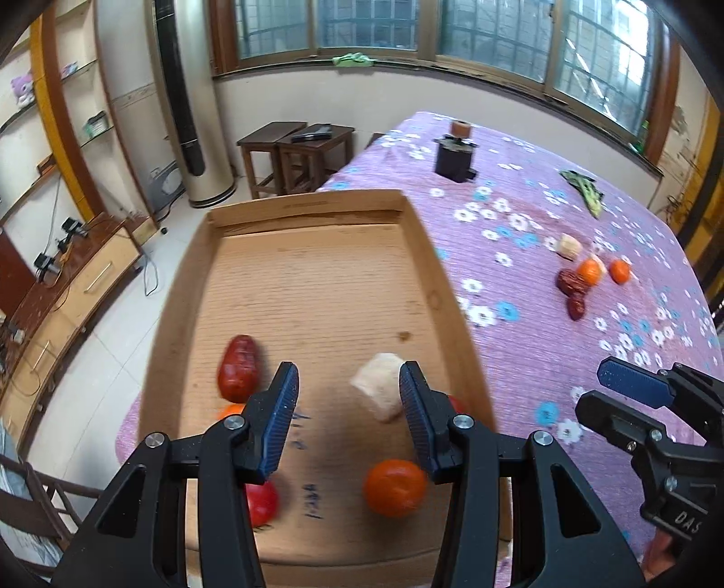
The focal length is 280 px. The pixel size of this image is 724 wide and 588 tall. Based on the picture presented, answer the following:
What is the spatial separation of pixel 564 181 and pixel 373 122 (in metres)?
1.138

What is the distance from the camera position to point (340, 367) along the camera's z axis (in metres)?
0.186

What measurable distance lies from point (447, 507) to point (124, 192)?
2.139 metres

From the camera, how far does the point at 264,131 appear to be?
1.324 m

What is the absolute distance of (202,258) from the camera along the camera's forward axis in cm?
23.4

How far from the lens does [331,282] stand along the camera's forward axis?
0.771ft

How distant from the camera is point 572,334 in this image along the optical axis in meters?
0.210

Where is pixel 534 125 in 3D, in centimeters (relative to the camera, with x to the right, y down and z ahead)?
(88.5, -81.2, 91.7)

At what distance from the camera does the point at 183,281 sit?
201 mm

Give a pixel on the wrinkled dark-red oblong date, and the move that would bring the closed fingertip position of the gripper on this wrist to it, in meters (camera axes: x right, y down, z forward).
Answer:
[238,369], offset (-0.066, 0.009, 0.024)

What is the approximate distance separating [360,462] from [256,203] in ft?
0.786

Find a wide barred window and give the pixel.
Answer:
(407, 27)

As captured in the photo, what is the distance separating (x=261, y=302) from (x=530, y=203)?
379 mm

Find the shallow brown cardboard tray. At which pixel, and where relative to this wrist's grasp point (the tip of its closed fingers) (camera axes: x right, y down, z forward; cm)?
[312, 271], offset (-3.1, -5.7, 11.2)

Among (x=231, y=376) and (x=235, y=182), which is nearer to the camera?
(x=231, y=376)

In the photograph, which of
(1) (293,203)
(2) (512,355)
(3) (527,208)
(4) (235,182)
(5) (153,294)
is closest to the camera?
(2) (512,355)

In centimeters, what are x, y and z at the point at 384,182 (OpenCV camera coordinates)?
(4.9, -15.5, 35.2)

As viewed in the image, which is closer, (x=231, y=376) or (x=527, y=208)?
(x=231, y=376)

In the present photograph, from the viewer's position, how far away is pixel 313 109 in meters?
1.335

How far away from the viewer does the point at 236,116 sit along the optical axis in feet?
4.941
